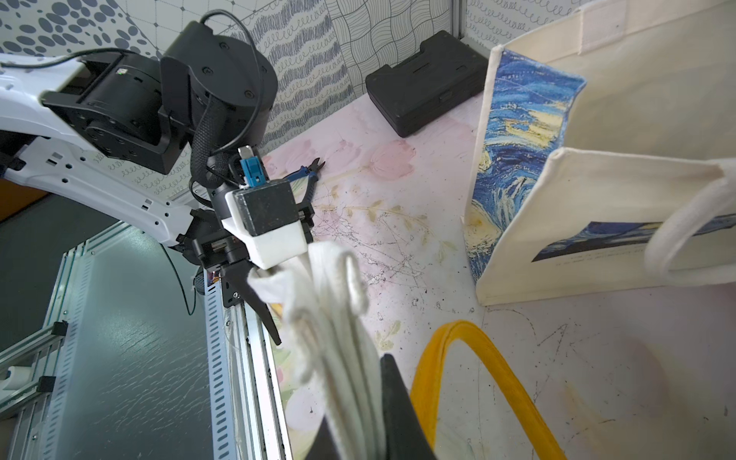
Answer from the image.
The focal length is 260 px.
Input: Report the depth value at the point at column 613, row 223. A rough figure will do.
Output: 21 centimetres
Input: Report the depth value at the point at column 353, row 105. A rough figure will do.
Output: 71 centimetres
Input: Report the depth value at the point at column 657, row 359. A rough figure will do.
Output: 32 centimetres
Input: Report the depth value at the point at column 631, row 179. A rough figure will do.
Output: 17 centimetres
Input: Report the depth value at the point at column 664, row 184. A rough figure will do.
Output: 17 centimetres
